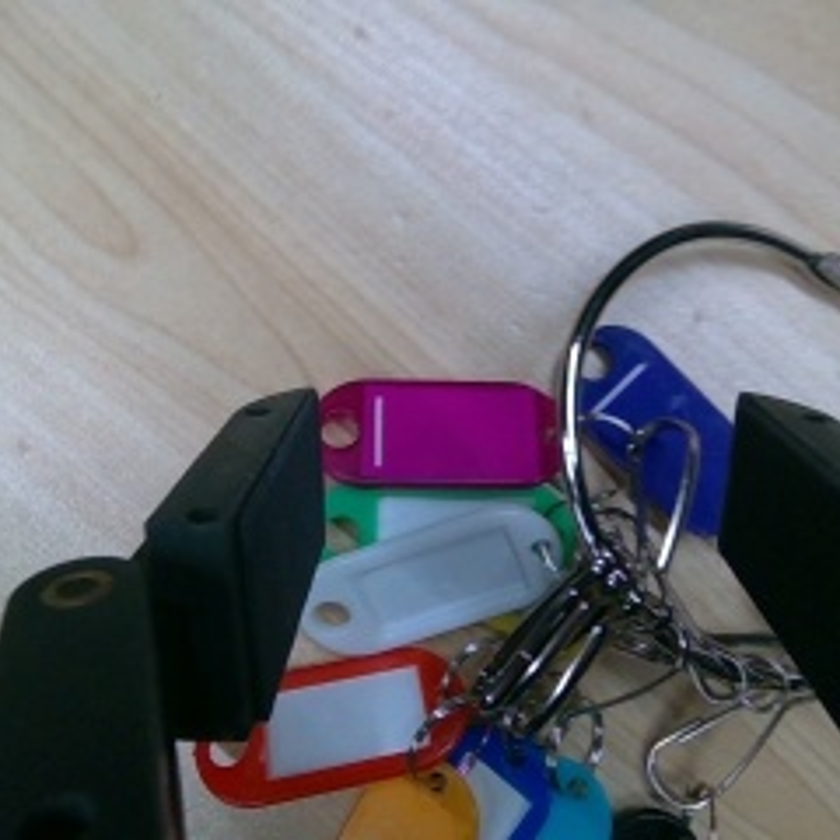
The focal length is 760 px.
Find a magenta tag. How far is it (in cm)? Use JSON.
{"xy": [446, 428], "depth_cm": 13.9}
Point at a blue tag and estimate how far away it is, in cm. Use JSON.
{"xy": [638, 393], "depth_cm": 14.4}
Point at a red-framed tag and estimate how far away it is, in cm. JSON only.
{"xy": [334, 726], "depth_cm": 13.3}
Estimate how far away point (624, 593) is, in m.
0.125
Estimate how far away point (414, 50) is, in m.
0.151
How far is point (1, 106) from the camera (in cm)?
14.1
